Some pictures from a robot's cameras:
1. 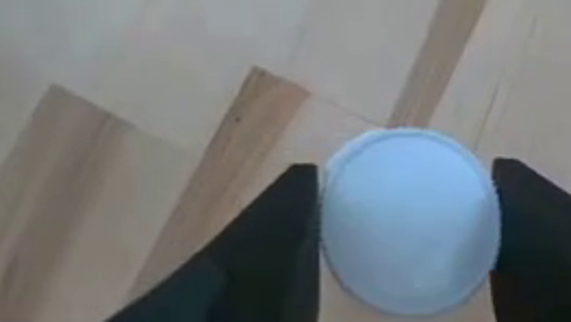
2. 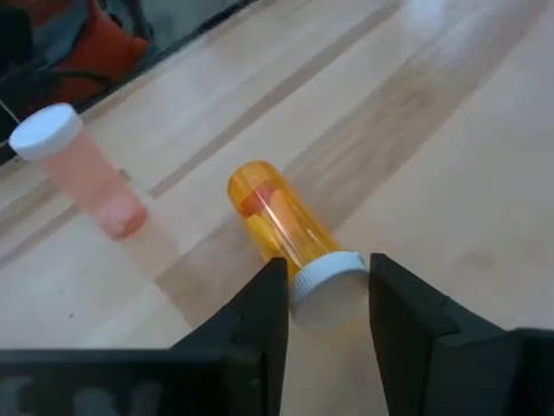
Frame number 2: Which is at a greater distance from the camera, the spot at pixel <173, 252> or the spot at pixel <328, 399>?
spot at pixel <173, 252>

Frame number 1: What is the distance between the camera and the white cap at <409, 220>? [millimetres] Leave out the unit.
97

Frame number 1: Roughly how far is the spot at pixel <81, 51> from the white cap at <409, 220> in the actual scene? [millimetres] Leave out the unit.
111

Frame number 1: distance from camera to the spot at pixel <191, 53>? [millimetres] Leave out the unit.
173

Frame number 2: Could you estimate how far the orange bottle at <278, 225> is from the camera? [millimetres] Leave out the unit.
124

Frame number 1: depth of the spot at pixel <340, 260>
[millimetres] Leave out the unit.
99

